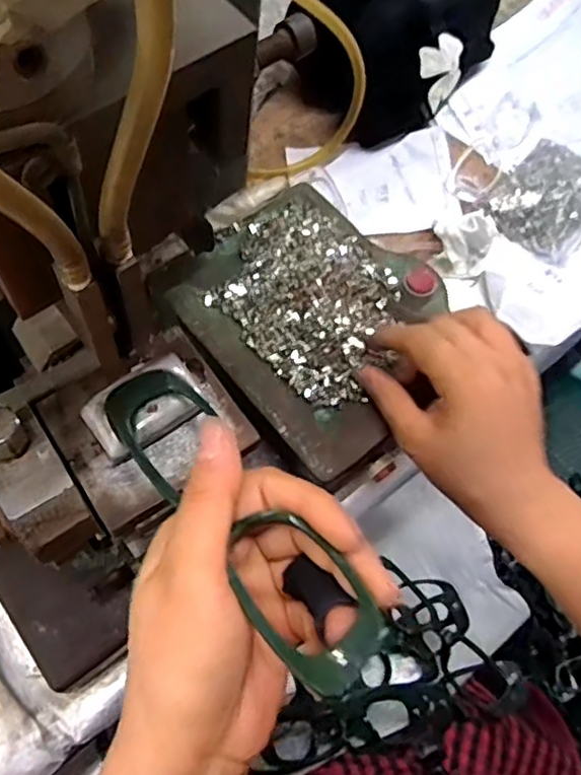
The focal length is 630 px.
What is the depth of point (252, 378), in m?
0.44
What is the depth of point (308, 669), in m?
0.24
